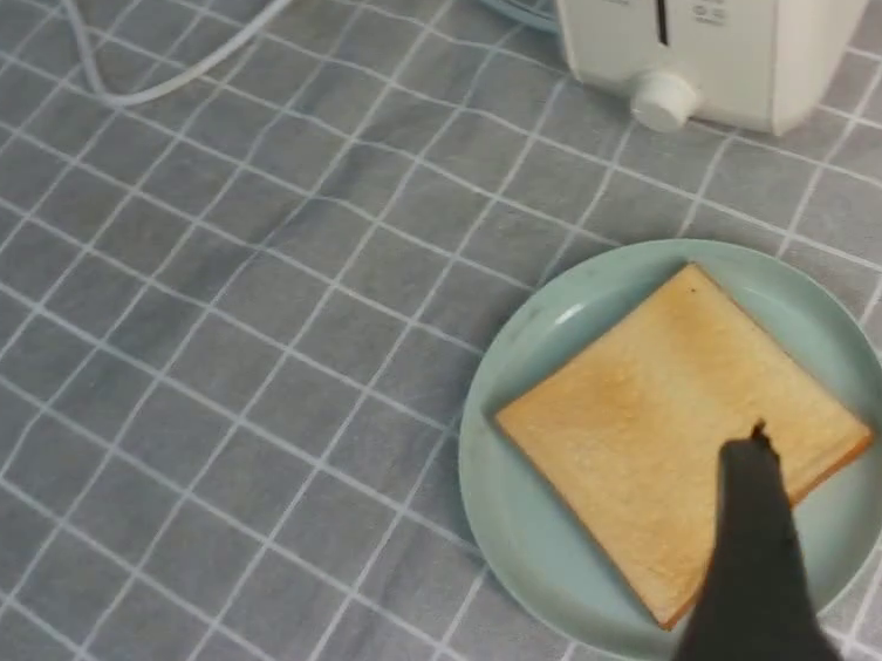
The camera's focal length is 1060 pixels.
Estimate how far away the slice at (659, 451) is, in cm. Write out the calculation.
Physical span ~ 11.0 cm
Endpoints: (582, 523), (777, 343)
Span in pixels = sqrt((777 - 582)**2 + (523 - 343)**2) = 265 px
Distance = focal length * physical span / span in pixels = 1060 * 11.0 / 265 = 44.0 cm
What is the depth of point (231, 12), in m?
0.646
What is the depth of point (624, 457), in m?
0.440
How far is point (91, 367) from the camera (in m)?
0.540
